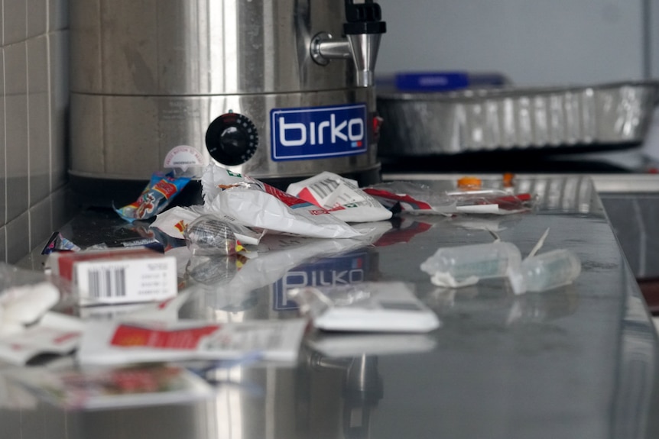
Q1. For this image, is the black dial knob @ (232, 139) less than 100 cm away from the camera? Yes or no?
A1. No

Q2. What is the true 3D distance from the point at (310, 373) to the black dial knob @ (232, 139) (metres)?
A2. About 0.461 m

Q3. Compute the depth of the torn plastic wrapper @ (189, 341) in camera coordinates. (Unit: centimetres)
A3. About 86.5 cm

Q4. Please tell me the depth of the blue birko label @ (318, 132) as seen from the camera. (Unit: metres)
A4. About 1.309 m

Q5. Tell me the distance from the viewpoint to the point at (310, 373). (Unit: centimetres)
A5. About 85.4 cm

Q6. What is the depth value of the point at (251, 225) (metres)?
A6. About 1.147 m

